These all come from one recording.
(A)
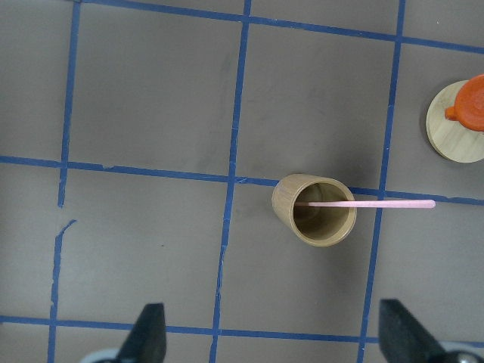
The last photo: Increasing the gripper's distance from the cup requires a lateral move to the left.
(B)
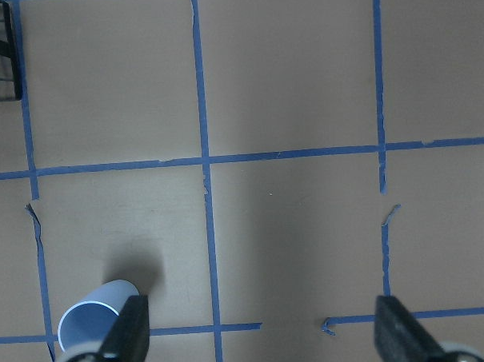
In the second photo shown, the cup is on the left.
